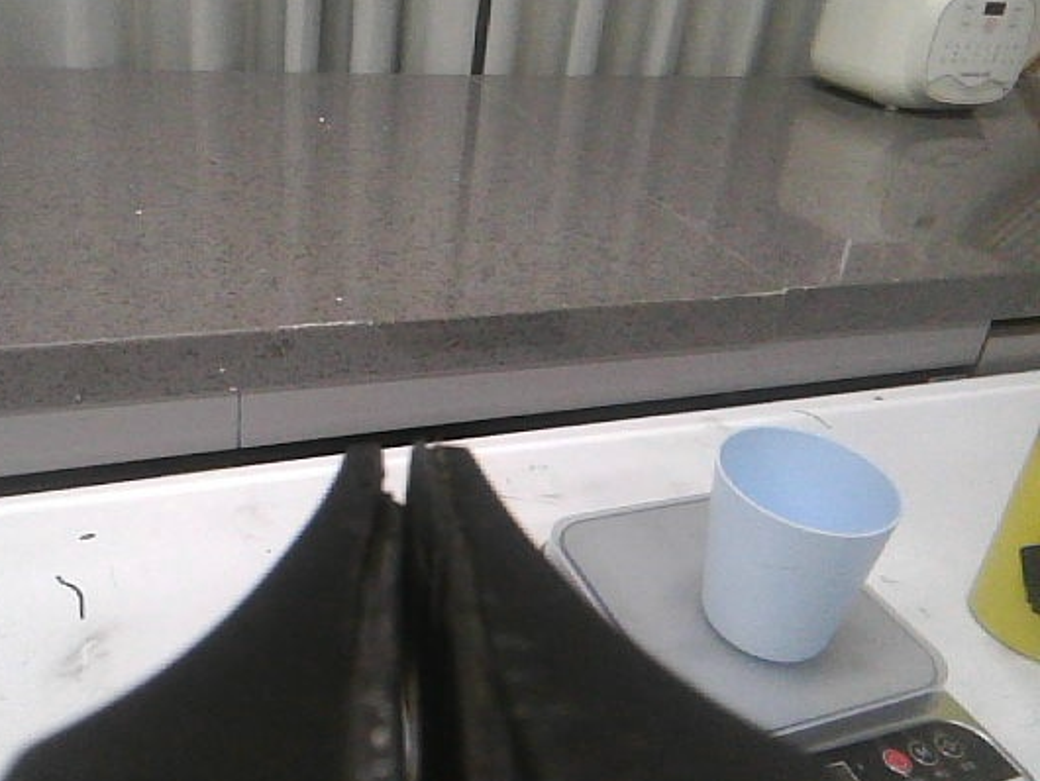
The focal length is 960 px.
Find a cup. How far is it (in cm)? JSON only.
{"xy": [797, 589], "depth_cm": 40.2}
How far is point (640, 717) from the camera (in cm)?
6.5
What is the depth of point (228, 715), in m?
0.063
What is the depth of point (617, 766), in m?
0.059
